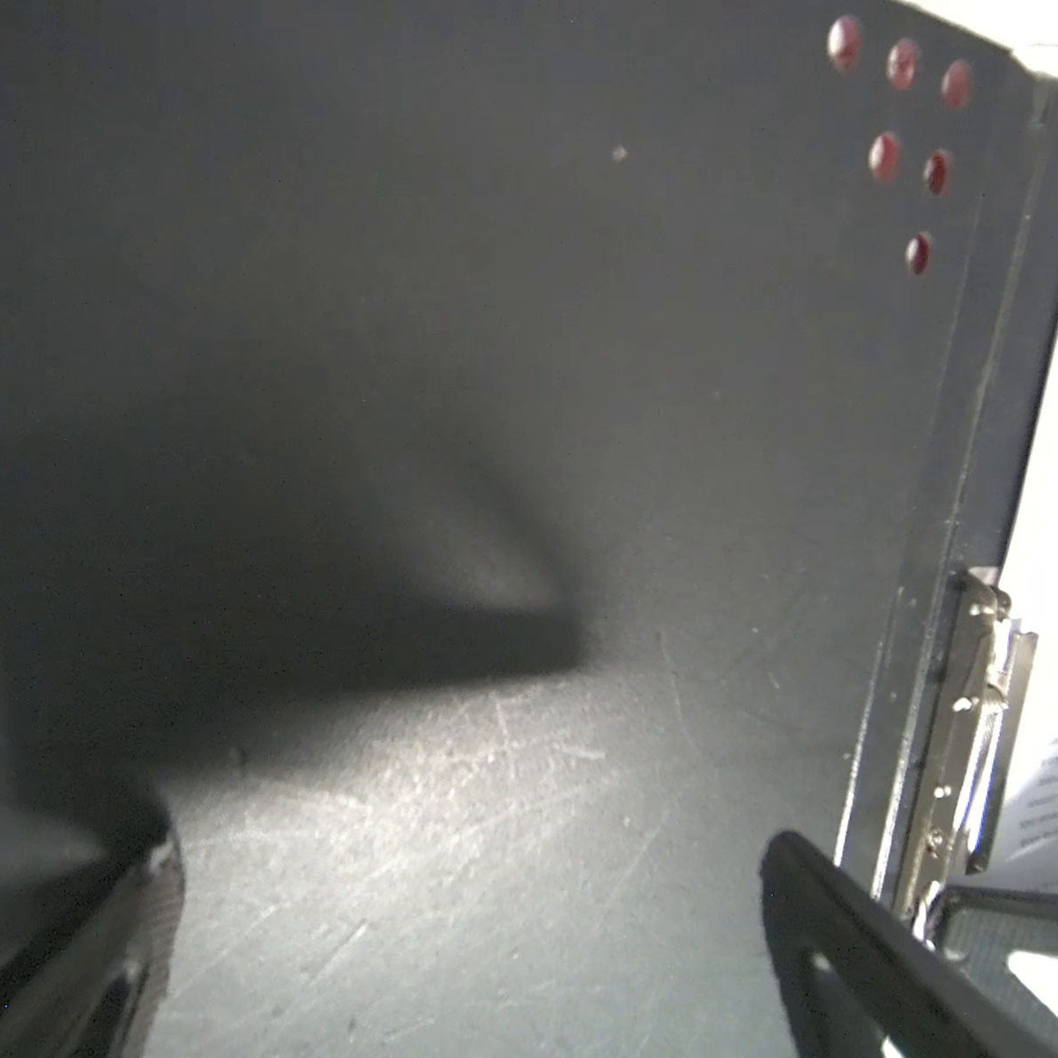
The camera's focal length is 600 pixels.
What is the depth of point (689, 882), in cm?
12.6
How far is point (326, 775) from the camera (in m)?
0.093
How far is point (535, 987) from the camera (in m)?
0.117
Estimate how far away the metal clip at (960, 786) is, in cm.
15.4
